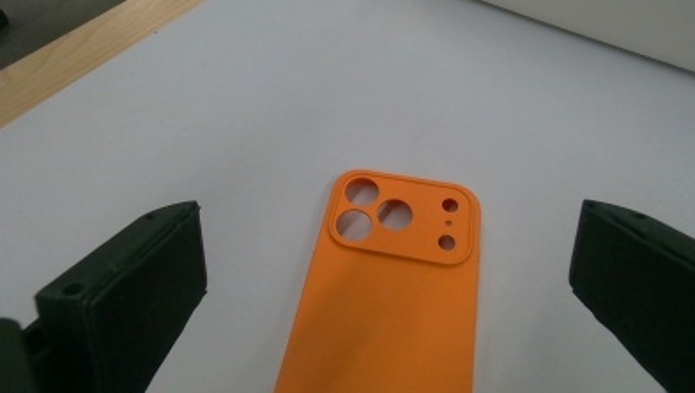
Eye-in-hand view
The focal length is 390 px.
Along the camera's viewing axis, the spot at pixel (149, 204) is 0.211 m out.
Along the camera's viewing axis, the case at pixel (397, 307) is 0.165 m out.
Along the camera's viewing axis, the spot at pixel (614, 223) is 0.077 m out.
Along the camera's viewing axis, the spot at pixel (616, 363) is 0.159 m out.
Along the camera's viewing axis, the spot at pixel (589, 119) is 0.229 m out.
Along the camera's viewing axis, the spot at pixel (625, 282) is 0.076 m out.
